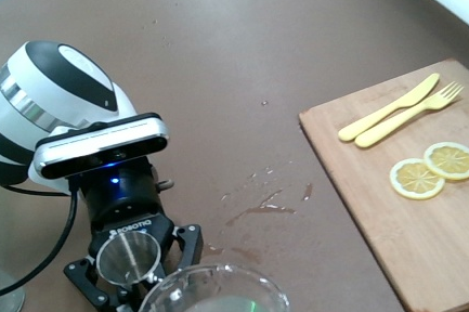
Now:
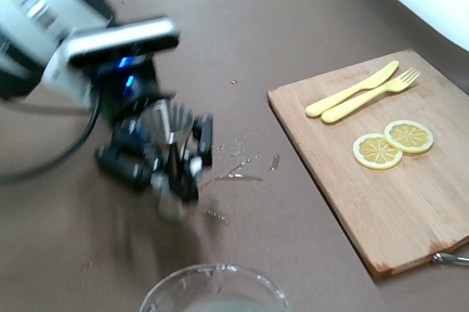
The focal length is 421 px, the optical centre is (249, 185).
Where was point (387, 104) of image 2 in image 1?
[427, 123]
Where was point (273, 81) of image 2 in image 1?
[305, 101]
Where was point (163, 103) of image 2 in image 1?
moved
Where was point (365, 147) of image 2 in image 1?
[403, 175]
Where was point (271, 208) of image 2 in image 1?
[304, 243]
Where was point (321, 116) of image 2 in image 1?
[354, 140]
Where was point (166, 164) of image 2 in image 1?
moved
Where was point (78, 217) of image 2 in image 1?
hidden
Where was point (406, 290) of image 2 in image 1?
out of view
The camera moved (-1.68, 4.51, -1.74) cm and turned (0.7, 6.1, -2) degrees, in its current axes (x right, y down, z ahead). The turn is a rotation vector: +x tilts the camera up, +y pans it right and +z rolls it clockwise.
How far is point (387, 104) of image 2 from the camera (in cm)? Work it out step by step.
In image 1: (427, 123)
Lens distortion: small
Corrected for the turn = (427, 123) rotated by (-0.7, -6.1, 2) degrees = (378, 136)
Disparity in y = 136 - 104 = 32 px
Pixels from centre = 136 - 185 = -49 px
Depth = (focal length * move down - pixels from centre * move ahead) / disparity = (421 * 4.51 - (-49) * (-1.74)) / 32 = (1898.71 - 85.26) / 32 = 1813.45 / 32 = 56.7 cm
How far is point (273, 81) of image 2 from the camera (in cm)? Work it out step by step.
In image 1: (305, 101)
Lens distortion: small
Corrected for the turn = (305, 101) rotated by (-0.7, -6.1, 2) degrees = (263, 108)
Disparity in y = 108 - 81 = 27 px
Pixels from centre = 108 - 185 = -77 px
Depth = (focal length * move down - pixels from centre * move ahead) / disparity = (421 * 4.51 - (-77) * (-1.74)) / 27 = (1898.71 - 133.98) / 27 = 1764.73 / 27 = 65.4 cm
